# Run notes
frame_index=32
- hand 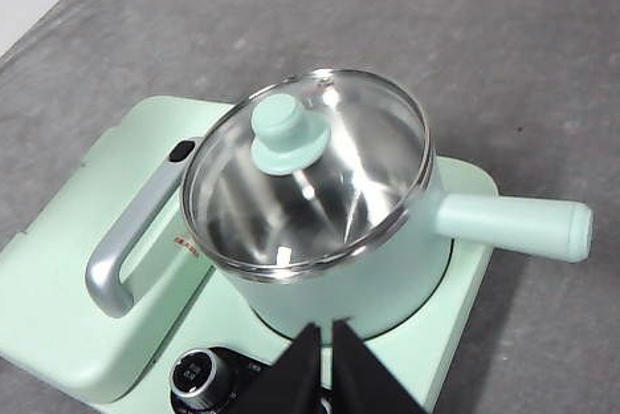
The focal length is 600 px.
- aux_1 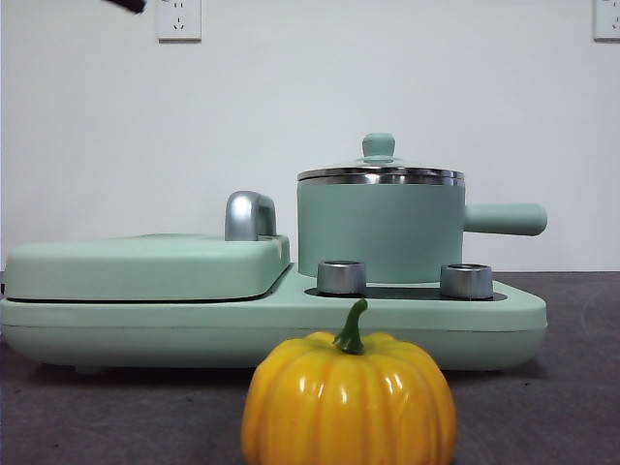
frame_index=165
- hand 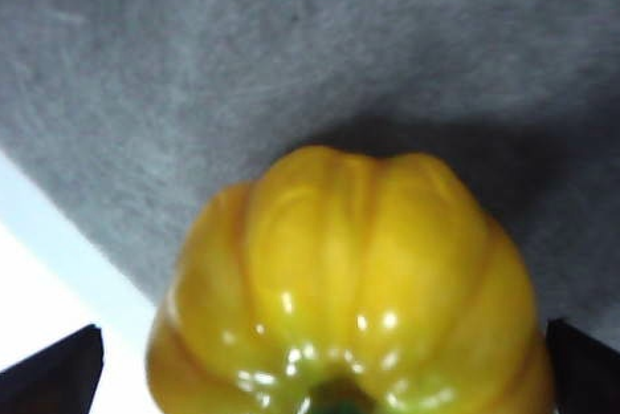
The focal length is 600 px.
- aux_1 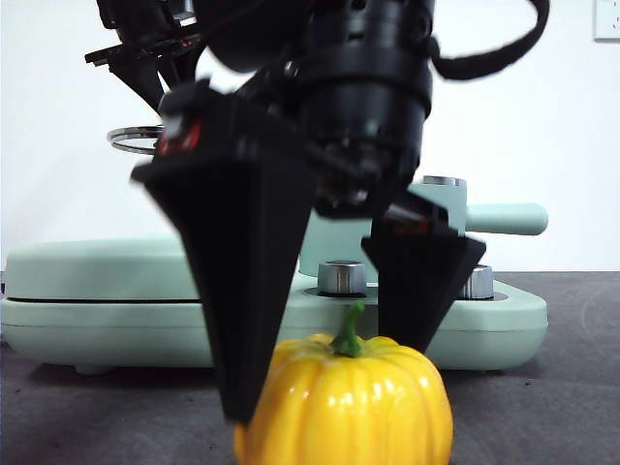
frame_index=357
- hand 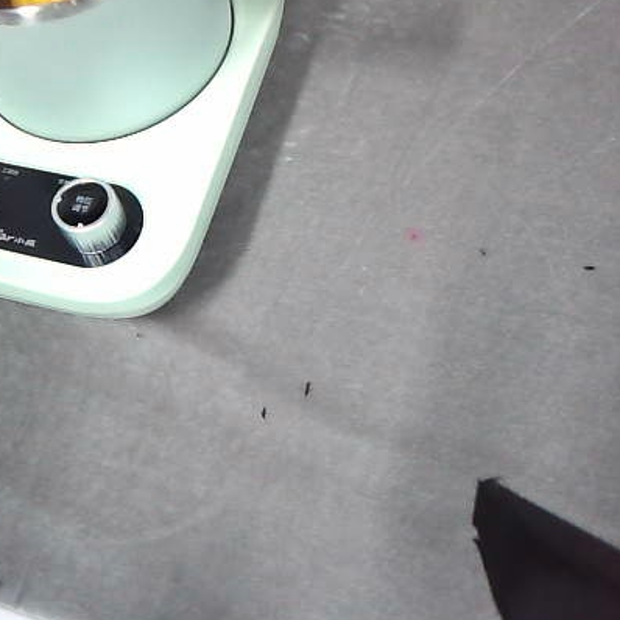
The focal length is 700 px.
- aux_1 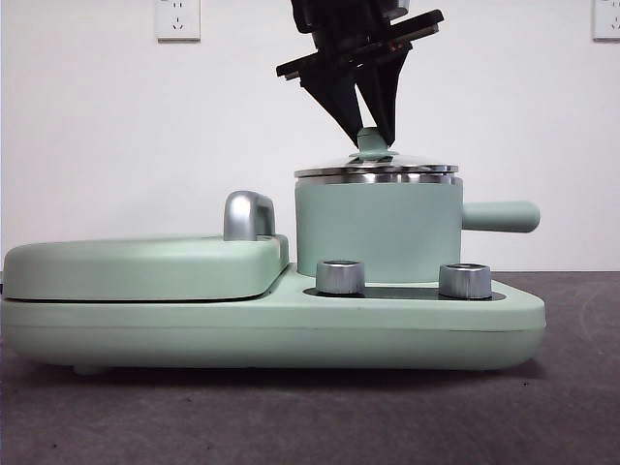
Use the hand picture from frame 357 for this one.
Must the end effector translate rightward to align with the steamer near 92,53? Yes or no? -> No.
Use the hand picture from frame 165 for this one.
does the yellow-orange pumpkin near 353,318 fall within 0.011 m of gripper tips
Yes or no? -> No.
